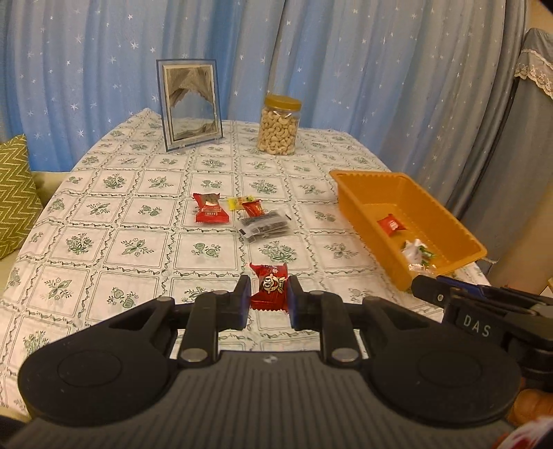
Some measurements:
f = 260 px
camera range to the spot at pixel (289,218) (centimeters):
41
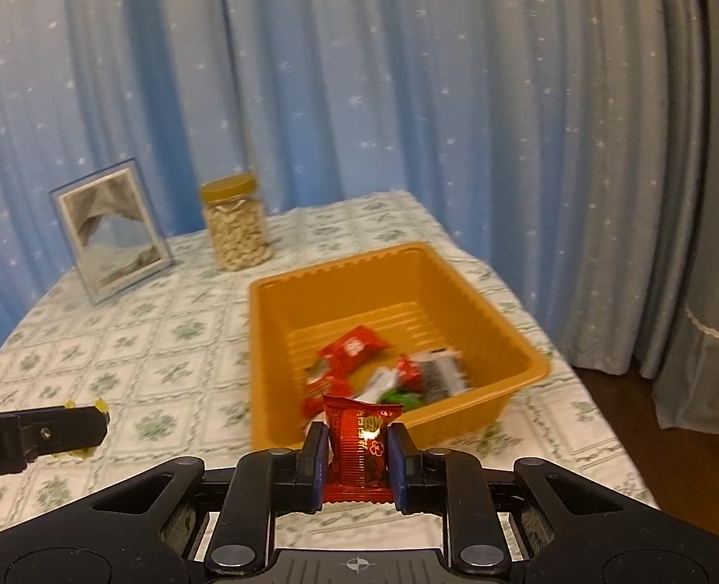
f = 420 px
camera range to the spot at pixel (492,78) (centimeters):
89
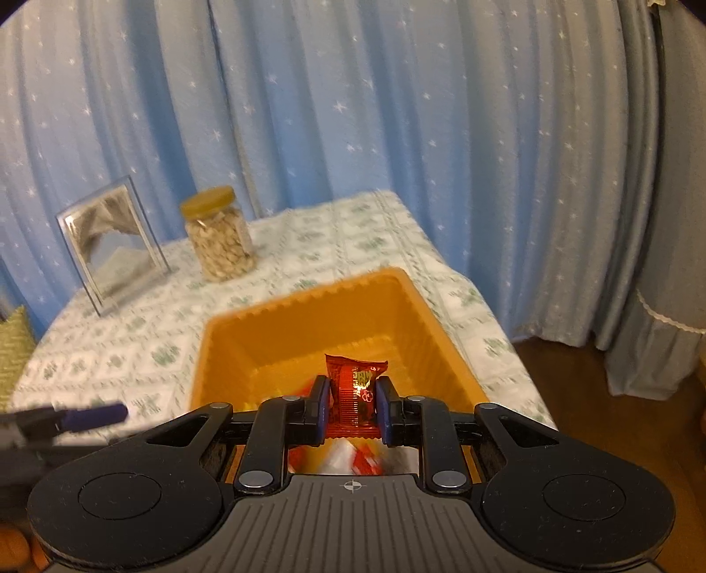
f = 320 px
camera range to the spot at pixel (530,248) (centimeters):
98
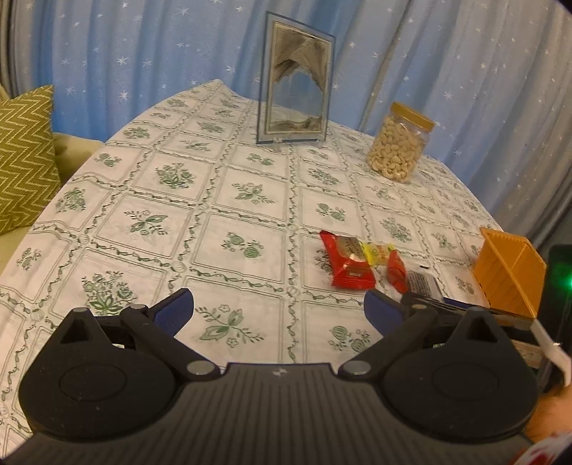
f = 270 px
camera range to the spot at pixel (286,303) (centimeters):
22
